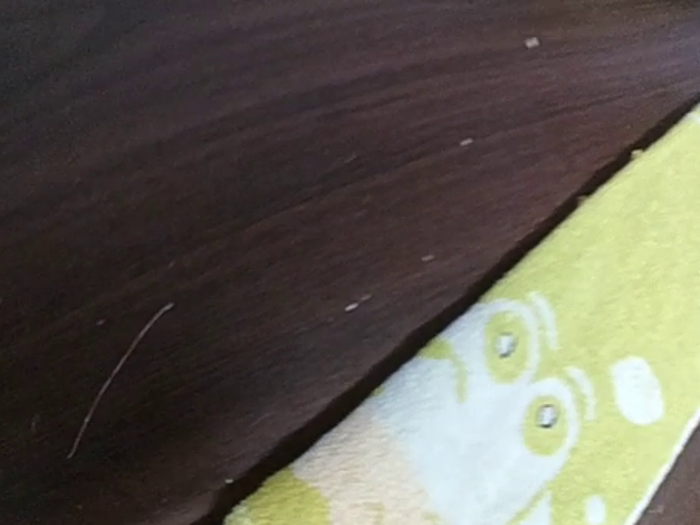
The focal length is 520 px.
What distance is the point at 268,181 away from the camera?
16.7 centimetres

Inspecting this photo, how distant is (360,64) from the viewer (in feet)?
0.622

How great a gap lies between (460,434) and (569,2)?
238 mm

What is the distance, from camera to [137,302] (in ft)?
0.475

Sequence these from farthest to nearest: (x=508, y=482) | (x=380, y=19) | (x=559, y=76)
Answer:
1. (x=559, y=76)
2. (x=380, y=19)
3. (x=508, y=482)

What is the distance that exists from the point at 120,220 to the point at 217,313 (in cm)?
4.1

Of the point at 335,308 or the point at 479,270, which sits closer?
the point at 335,308

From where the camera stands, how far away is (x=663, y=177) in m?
0.238

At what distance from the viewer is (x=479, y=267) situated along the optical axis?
18.9 centimetres

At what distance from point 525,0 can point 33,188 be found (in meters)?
0.238

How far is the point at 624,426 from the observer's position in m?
0.194

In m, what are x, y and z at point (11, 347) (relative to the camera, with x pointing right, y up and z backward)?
(-0.099, -0.023, -0.128)

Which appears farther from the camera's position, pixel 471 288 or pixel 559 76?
pixel 559 76

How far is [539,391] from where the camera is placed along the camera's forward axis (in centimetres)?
18.4

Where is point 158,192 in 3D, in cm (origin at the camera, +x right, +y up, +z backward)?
(-5.9, 2.2, -15.4)

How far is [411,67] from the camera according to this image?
19.8cm

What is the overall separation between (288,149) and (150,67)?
2.21 inches

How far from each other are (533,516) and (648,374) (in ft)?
0.289

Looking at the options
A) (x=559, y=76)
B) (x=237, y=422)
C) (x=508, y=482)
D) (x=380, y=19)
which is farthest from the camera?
(x=559, y=76)

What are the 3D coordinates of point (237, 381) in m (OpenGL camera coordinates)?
(-0.034, -0.035, -0.150)

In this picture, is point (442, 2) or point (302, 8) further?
point (442, 2)

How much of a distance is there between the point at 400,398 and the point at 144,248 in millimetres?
93

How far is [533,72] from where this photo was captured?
224mm
